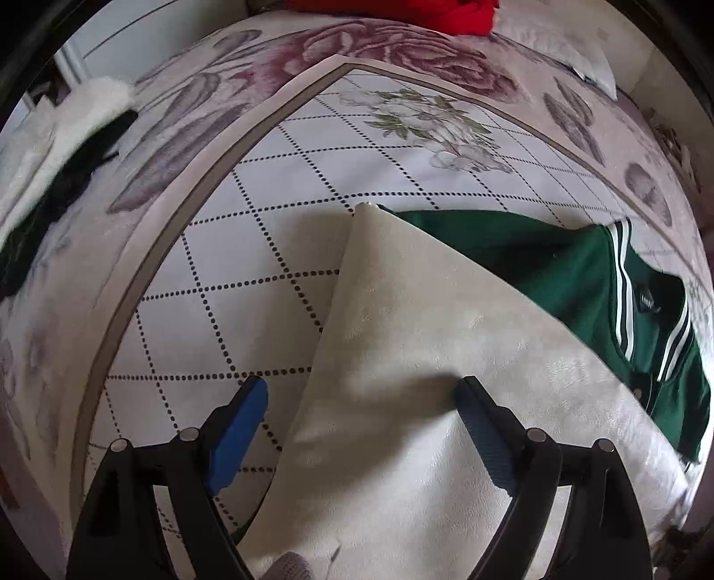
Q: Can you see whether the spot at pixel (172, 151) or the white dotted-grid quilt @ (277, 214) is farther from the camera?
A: My answer is the spot at pixel (172, 151).
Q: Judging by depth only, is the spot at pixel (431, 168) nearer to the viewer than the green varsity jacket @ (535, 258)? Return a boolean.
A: false
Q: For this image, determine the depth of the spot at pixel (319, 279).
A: About 17.9 cm from the camera.
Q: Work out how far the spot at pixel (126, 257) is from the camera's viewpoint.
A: 18.4 cm from the camera.
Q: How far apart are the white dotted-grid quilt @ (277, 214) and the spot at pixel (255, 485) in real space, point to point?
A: Around 18.9 cm.
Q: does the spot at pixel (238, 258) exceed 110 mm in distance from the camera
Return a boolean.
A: true
